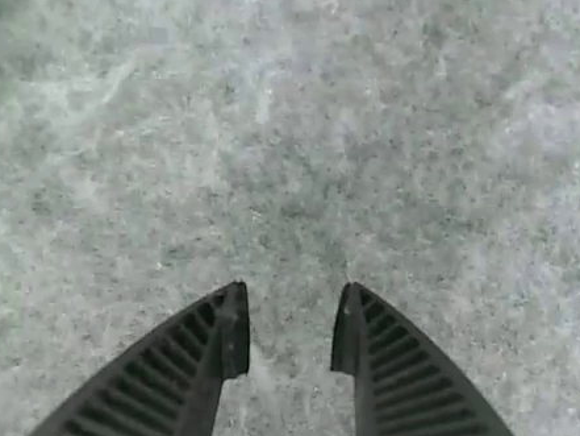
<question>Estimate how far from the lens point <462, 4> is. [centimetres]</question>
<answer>16.8 cm</answer>
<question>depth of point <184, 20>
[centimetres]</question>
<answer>16.0 cm</answer>
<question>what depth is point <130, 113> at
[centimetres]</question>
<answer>15.8 cm</answer>
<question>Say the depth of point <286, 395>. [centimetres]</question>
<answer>15.9 cm</answer>
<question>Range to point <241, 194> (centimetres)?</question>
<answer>16.0 cm</answer>
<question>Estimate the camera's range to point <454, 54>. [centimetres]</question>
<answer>16.7 cm</answer>
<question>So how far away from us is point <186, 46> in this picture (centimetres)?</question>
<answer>16.0 cm</answer>
